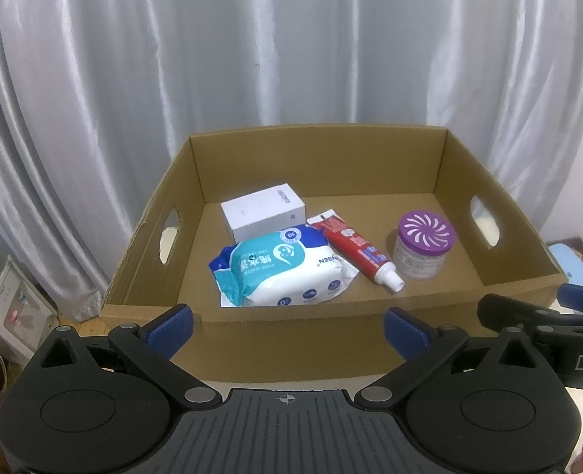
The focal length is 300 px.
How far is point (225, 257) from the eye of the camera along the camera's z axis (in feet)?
1.030

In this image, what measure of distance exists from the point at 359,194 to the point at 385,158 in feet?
0.221

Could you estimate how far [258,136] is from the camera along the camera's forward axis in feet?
1.286

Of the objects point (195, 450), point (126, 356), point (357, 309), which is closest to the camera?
point (195, 450)

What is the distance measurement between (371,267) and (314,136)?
0.192 meters

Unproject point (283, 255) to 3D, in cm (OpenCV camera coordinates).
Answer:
(-0.8, 1.8, 28.8)

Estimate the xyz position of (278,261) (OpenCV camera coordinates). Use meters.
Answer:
(-0.012, 0.023, 0.283)

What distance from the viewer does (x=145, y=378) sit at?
0.223 feet

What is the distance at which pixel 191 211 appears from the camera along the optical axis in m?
0.390

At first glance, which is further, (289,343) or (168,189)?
(168,189)

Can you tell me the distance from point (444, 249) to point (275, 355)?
208 mm

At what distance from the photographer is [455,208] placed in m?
0.381

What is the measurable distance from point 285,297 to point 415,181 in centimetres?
28.8

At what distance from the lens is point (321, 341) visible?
0.215 meters

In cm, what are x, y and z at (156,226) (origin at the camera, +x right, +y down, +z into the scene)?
(-13.6, -1.1, 28.4)

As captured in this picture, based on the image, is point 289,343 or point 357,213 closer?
point 289,343

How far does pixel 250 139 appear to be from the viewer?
15.52 inches

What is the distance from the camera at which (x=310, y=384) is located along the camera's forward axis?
0.263 m

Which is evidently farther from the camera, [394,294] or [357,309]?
[394,294]

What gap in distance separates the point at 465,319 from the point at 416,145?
0.284 metres

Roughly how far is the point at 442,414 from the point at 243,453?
0.042 meters

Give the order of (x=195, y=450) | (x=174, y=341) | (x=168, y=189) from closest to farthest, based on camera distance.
1. (x=195, y=450)
2. (x=174, y=341)
3. (x=168, y=189)

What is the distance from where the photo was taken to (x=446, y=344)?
8.1 centimetres
